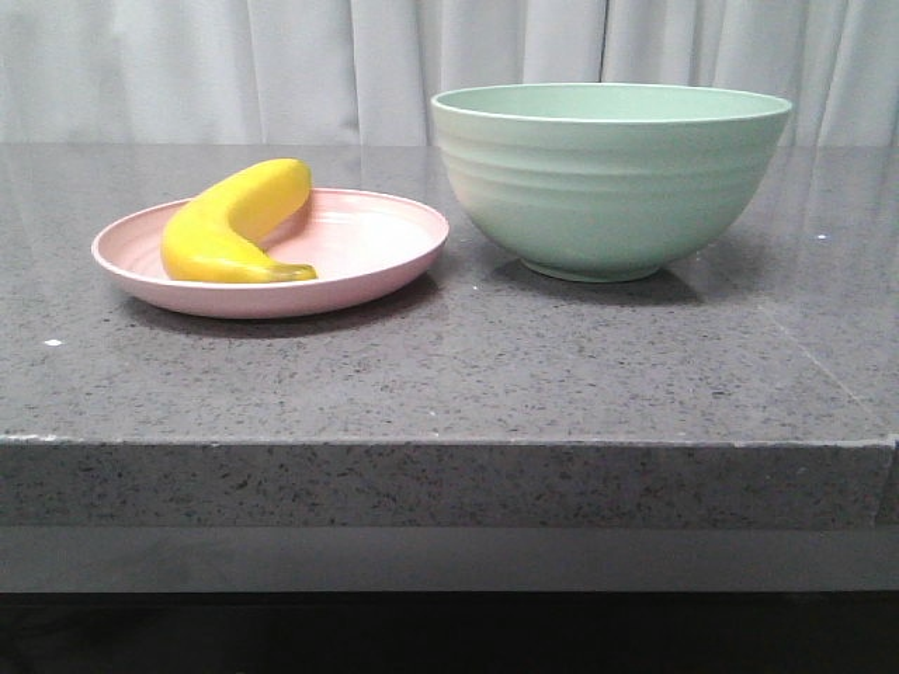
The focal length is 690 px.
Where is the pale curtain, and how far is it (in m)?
(73, 72), 0.805 m
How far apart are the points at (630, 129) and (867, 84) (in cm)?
66.8
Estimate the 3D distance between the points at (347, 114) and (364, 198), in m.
0.385
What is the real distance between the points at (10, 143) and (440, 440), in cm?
84.7
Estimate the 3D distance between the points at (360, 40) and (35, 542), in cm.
65.4
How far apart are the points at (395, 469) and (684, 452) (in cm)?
10.6
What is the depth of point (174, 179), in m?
0.862
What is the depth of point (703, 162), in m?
0.323
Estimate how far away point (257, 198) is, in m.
0.414
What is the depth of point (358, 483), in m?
0.259
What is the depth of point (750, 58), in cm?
78.8
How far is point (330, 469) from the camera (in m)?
0.256
